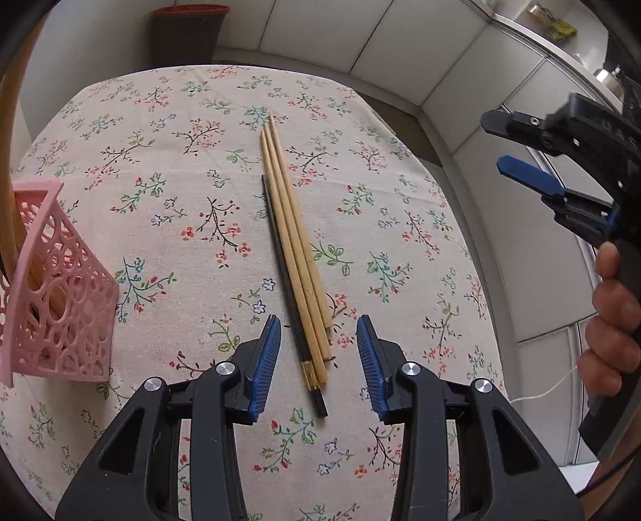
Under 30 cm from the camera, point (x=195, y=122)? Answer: yes
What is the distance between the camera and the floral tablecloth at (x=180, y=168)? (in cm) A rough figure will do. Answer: 18 cm
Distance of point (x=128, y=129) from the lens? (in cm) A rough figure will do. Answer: 18 cm
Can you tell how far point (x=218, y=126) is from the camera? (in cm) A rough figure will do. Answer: 22 cm
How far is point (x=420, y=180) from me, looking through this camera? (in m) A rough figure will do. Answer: 0.31 m
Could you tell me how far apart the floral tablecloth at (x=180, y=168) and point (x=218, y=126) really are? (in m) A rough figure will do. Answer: 0.07 m
